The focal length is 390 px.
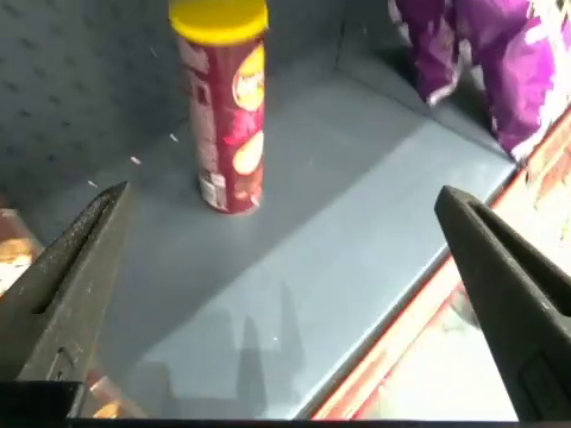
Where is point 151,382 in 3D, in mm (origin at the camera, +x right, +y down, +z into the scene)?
(-108, 135, 308)

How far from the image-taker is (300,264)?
0.39 m

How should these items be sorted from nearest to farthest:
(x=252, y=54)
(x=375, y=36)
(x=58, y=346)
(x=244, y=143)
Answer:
1. (x=58, y=346)
2. (x=252, y=54)
3. (x=244, y=143)
4. (x=375, y=36)

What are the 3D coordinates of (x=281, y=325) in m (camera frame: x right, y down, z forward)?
(-0.005, 0.098, 0.348)

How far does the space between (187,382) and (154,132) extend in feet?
0.82

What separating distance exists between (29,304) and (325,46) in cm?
55.0

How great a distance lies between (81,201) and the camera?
1.255ft

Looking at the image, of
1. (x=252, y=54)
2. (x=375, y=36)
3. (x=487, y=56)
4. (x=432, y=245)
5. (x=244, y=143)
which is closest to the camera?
(x=252, y=54)

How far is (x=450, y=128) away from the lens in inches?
21.53

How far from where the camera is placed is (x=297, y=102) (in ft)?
1.79

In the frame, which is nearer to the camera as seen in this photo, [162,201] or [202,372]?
[202,372]

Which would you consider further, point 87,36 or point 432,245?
point 432,245

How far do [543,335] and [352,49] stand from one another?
598mm

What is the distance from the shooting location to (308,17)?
0.49 m

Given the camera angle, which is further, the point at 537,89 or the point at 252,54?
the point at 537,89

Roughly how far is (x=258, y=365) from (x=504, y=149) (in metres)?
0.41

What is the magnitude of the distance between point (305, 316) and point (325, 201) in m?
0.14

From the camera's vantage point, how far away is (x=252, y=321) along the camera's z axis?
0.35 meters

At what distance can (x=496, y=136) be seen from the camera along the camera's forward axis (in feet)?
1.74

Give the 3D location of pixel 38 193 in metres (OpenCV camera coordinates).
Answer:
(-0.224, -0.019, 0.341)

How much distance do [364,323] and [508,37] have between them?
361 mm

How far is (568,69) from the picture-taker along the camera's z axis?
49.3 centimetres

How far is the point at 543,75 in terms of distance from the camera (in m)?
0.48
